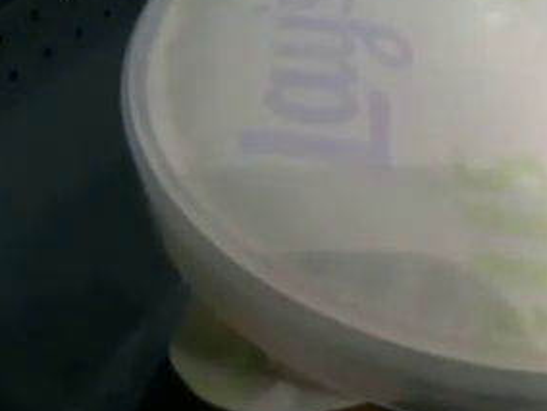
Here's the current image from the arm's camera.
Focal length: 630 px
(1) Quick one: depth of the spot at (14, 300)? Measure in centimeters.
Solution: ~30.0 cm.
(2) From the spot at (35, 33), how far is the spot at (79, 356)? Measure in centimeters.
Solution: ~19.9 cm.
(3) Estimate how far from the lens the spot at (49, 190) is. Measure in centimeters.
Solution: ~34.0 cm.
